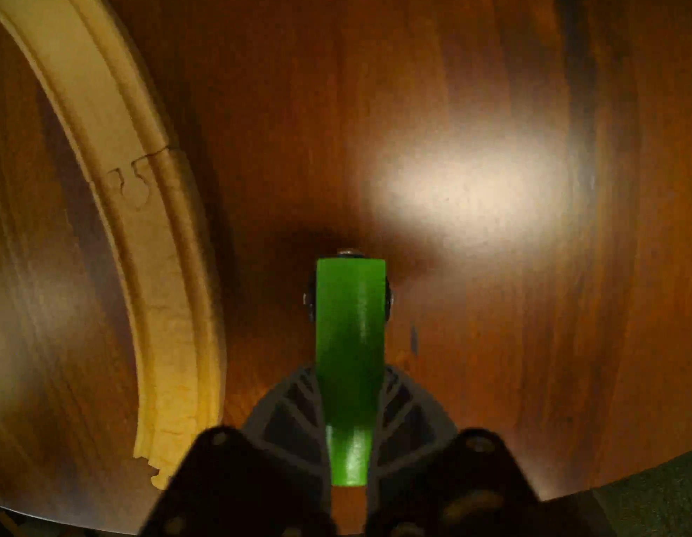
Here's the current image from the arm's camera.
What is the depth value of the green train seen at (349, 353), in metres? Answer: about 0.112 m
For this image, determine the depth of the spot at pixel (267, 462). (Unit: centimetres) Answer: about 6.9 cm
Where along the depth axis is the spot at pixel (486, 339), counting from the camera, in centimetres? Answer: about 15.1 cm
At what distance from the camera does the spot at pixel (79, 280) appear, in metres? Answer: about 0.147 m
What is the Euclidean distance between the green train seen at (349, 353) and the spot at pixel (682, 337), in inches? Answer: about 7.2 in
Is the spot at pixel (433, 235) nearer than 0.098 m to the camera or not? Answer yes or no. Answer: no
